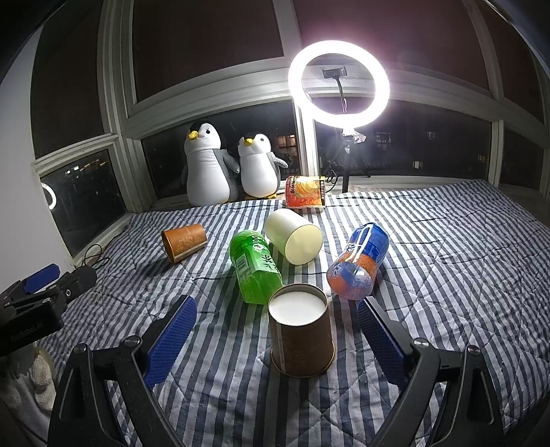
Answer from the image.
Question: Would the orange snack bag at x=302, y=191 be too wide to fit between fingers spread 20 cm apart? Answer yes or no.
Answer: No

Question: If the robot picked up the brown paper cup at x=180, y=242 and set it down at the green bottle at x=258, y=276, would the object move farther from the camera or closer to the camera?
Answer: Closer

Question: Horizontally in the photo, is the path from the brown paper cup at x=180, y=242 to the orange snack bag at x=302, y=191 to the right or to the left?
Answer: Right

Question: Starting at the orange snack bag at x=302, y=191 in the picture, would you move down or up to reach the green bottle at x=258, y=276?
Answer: Down

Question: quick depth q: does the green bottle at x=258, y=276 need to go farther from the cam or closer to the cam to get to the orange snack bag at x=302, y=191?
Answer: Farther

